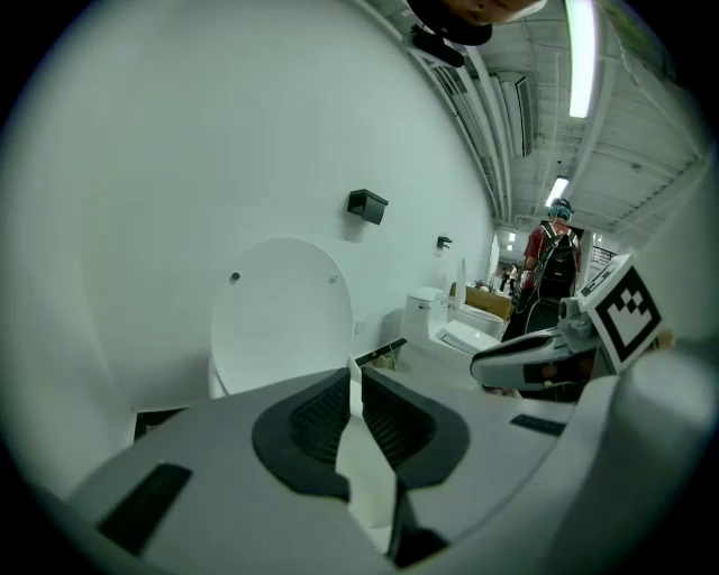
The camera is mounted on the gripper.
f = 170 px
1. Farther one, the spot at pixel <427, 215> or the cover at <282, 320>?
the spot at pixel <427, 215>
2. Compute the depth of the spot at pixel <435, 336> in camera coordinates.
96.0 centimetres
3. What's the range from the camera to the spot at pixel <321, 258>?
43.3 centimetres
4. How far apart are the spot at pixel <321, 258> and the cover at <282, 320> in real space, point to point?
18.3 centimetres
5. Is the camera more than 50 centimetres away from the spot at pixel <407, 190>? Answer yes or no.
yes
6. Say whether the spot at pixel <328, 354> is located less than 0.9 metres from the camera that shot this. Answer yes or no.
yes
